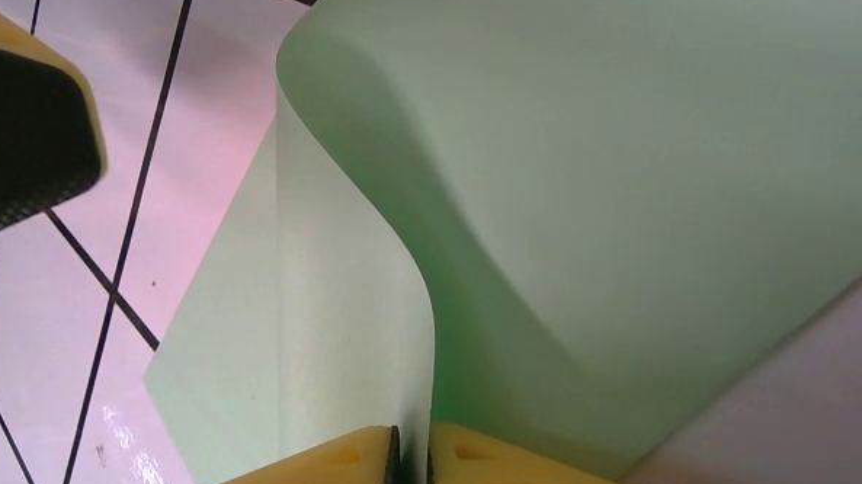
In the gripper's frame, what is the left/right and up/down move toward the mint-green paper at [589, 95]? Shift 2.6 cm to the right and 5.5 cm up.
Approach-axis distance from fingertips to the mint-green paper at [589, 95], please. The mint-green paper at [589, 95] is 1.6 cm ahead.
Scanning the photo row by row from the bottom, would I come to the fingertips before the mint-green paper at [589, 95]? Yes.
